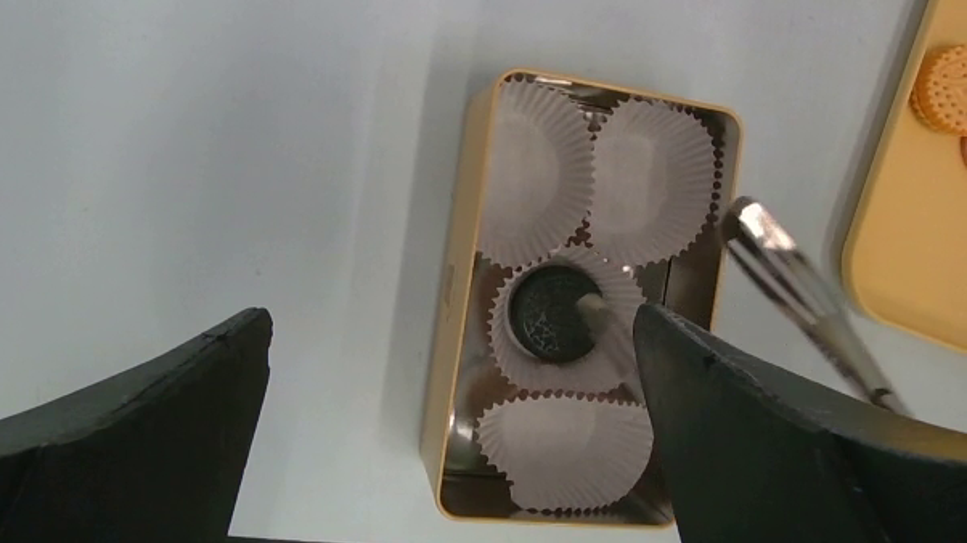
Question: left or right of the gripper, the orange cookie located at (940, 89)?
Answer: Looks like right.

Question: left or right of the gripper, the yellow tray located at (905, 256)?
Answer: Looks like right.

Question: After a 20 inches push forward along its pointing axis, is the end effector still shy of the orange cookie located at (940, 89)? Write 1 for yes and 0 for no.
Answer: 0

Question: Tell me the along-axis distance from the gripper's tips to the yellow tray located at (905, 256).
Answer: Approximately 5.3 inches.

